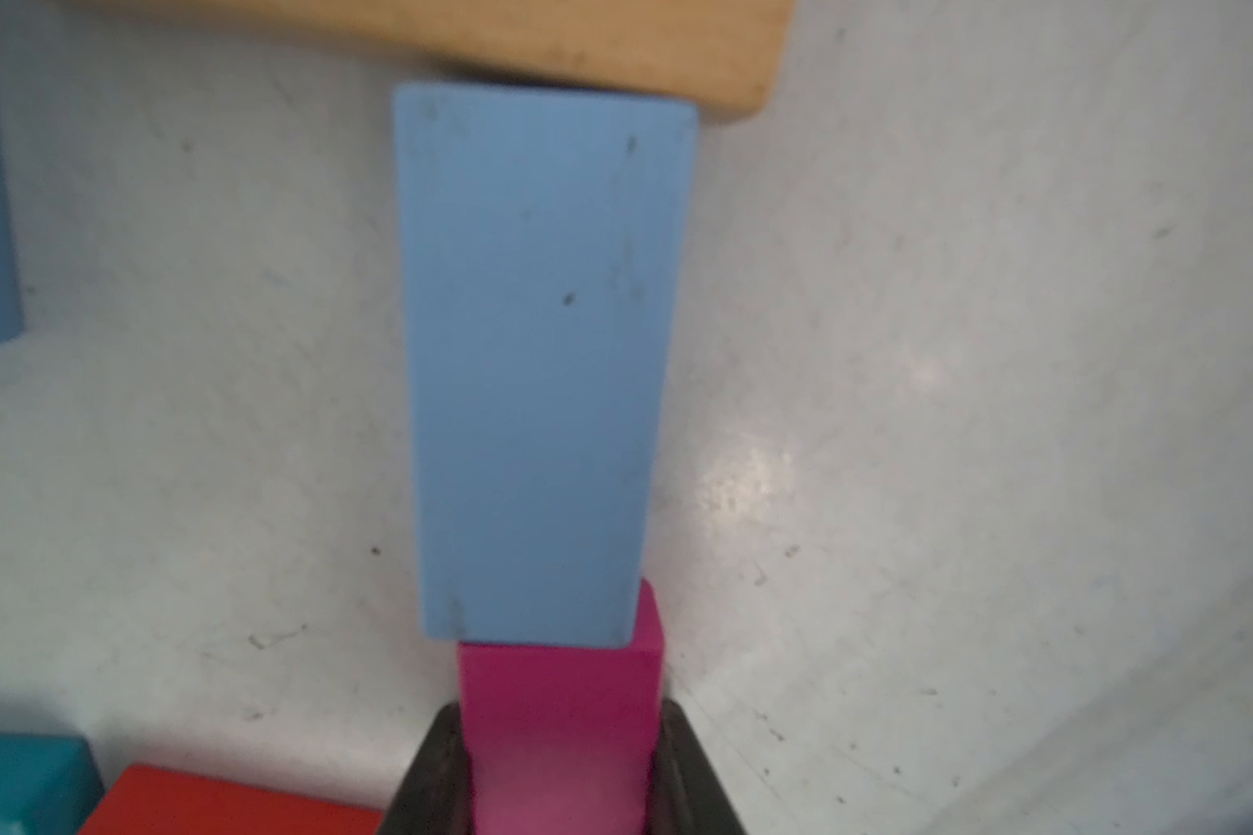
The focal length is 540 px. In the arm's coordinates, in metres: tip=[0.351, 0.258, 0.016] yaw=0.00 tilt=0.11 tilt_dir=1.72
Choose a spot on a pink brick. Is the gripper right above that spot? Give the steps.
Pink brick: at (560, 744)
Where the gripper would land: (570, 733)
Gap right in the picture ≈ -0.001 m
Gap up in the picture ≈ 0.013 m (measured parallel to the ground, though from here the point appears below the landing spot)
Picture right, in the arm's axes = (cos(yaw), sin(yaw)) = (cos(0.00), sin(0.00)) = (1.000, 0.000)
Picture up, in the arm's axes = (-sin(yaw), cos(yaw)) = (0.000, 1.000)
Move = gap right × picture right + gap up × picture up = -0.001 × (1.000, 0.000) + 0.013 × (0.000, 1.000) = (-0.001, 0.013) m
Goal = tip + move = (0.351, 0.258) + (-0.001, 0.013) = (0.350, 0.271) m
Distance to move = √((-0.001)² + 0.013²) = 0.013 m
Lined up (within 0.02 m)? 0.013 < 0.02, so yes
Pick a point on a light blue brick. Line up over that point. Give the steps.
Light blue brick: at (534, 363)
Where the gripper would land: (570, 733)
Gap right in the picture ≈ -0.004 m
Gap up in the picture ≈ 0.067 m
Picture right, in the arm's axes = (cos(yaw), sin(yaw)) = (cos(0.00), sin(0.00)) = (1.000, 0.000)
Picture up, in the arm's axes = (-sin(yaw), cos(yaw)) = (0.000, 1.000)
Move = gap right × picture right + gap up × picture up = -0.004 × (1.000, 0.000) + 0.067 × (0.000, 1.000) = (-0.004, 0.067) m
Goal = tip + move = (0.351, 0.258) + (-0.004, 0.067) = (0.347, 0.325) m
Distance to move = √((-0.004)² + 0.067²) = 0.067 m
Lined up before the move (within 0.02 m)? 0.067 ≥ 0.02, so no
